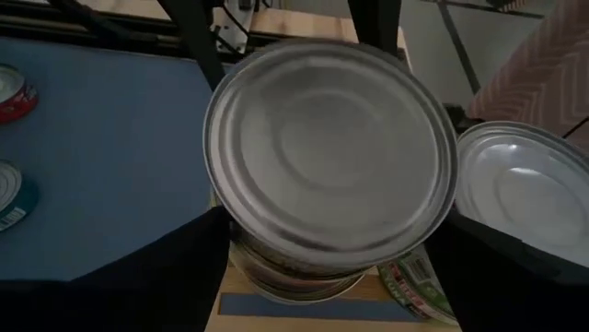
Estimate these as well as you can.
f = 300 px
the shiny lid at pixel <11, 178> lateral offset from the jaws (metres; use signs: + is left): 0.340
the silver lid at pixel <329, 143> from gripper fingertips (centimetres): 3.0
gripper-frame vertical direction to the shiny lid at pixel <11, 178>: down
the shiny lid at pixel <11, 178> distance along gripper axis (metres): 0.218
